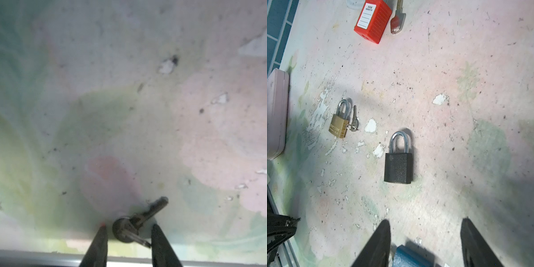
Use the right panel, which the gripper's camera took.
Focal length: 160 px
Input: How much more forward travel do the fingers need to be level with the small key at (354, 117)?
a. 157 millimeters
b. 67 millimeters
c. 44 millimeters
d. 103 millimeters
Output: a
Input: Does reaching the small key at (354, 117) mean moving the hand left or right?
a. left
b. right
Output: a
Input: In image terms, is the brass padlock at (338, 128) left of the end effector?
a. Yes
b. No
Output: a
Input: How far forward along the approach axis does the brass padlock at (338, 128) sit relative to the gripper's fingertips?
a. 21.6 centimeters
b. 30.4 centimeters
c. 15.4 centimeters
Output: c
